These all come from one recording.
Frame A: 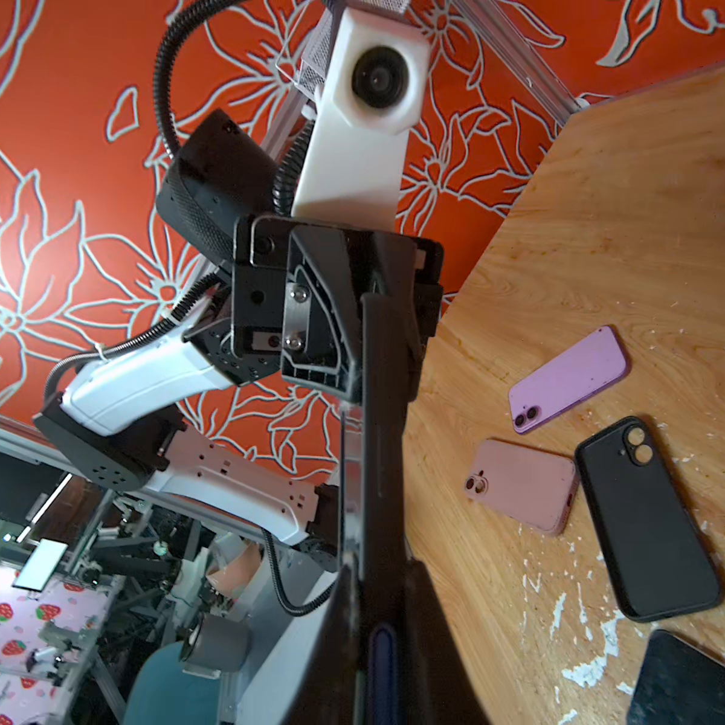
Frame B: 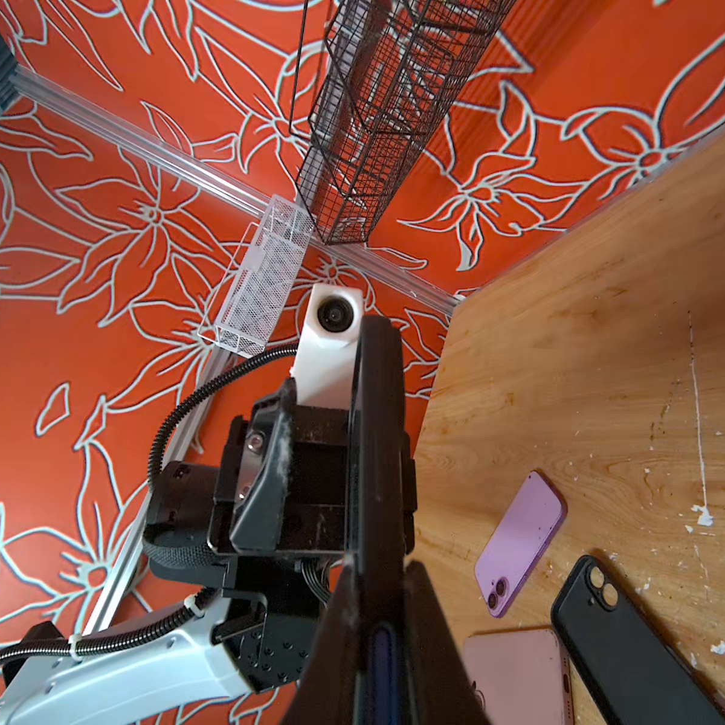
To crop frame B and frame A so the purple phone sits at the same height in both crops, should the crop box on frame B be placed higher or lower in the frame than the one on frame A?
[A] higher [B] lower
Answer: B
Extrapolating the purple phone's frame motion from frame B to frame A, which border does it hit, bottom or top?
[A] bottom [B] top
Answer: B
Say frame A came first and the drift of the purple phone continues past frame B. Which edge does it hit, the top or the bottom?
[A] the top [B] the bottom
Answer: B
